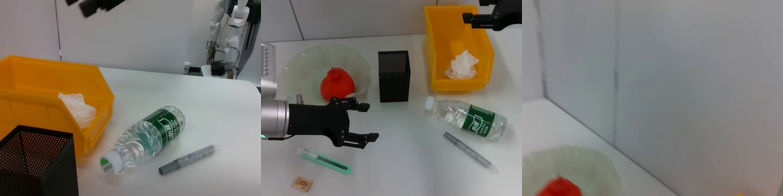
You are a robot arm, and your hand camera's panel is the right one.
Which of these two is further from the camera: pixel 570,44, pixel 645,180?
pixel 570,44
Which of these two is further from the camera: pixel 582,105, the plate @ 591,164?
pixel 582,105
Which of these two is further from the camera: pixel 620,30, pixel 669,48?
pixel 620,30
